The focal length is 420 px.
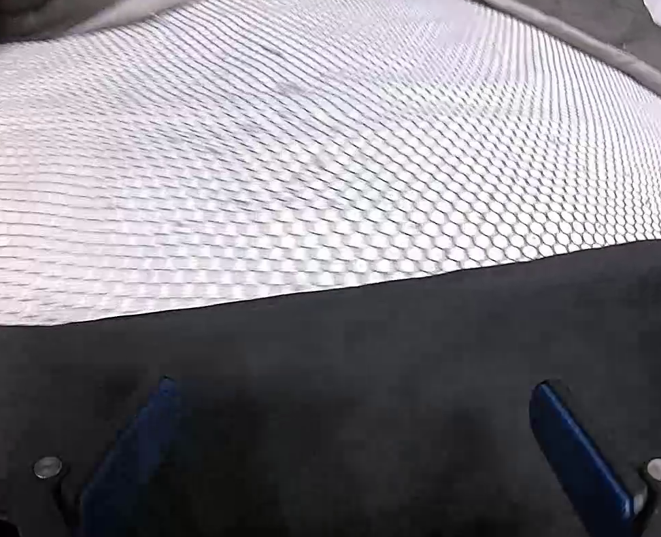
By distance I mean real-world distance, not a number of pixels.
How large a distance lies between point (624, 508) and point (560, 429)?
0.119ft

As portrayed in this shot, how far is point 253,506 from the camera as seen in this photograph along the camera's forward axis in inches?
5.29

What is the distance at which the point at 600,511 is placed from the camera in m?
0.065

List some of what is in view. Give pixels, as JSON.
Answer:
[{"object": "white honeycomb-textured mattress", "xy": [298, 171]}, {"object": "black pants", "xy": [366, 361]}]

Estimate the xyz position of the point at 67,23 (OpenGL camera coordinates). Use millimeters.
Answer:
(-291, 262, -332)

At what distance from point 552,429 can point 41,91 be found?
432 mm

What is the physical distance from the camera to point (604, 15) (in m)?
0.510

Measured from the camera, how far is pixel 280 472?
0.142m

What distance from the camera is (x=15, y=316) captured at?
0.184m

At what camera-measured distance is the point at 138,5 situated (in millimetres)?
362

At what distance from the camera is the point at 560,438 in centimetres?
9.2

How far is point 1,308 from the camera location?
0.186m

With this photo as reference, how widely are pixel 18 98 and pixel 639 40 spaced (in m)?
0.887

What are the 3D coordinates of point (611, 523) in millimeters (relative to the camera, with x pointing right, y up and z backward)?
(56, -52, -59)

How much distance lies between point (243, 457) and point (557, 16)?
661 mm
